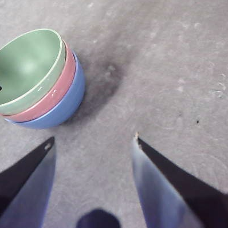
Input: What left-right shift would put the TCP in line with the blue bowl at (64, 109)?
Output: Left 4.1 centimetres.
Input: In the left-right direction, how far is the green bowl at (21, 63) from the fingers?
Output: Left 12.5 centimetres.
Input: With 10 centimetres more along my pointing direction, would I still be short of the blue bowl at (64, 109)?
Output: Yes.
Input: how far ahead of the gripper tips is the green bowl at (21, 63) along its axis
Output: About 31.7 centimetres.
